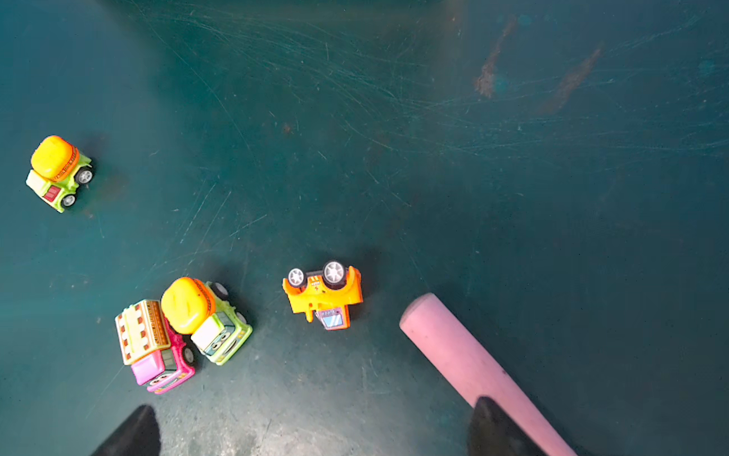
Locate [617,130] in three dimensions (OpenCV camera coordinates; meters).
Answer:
(0.143, -0.053, 0.242)

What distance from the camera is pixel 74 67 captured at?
31.1cm

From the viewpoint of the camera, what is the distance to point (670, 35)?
0.251m

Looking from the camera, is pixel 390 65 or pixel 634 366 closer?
pixel 634 366

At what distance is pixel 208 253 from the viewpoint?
10.06 inches

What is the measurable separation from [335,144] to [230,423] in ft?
0.597

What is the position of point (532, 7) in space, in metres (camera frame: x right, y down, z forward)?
(0.109, -0.138, 0.265)

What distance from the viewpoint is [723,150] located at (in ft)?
0.768

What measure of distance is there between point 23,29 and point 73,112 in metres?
0.139

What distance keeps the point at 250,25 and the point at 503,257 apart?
250 mm

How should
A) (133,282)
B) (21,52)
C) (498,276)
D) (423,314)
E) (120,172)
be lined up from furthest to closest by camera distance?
(21,52) → (120,172) → (133,282) → (498,276) → (423,314)

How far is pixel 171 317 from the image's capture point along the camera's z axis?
211 millimetres

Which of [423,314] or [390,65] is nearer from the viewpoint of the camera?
[423,314]

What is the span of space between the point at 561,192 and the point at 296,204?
0.159 metres

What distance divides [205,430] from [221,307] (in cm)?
7.4

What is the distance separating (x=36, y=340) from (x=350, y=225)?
0.833ft

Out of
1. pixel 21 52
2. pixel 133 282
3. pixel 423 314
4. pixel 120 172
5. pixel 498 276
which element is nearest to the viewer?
pixel 423 314

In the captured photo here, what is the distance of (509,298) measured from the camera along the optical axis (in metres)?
0.229

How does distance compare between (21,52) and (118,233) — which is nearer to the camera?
(118,233)

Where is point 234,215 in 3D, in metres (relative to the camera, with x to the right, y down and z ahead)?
(-0.094, -0.009, 0.259)

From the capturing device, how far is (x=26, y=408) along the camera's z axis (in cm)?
24.6

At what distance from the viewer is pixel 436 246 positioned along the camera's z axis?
23.9 centimetres

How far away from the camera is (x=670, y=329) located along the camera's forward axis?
0.717 ft
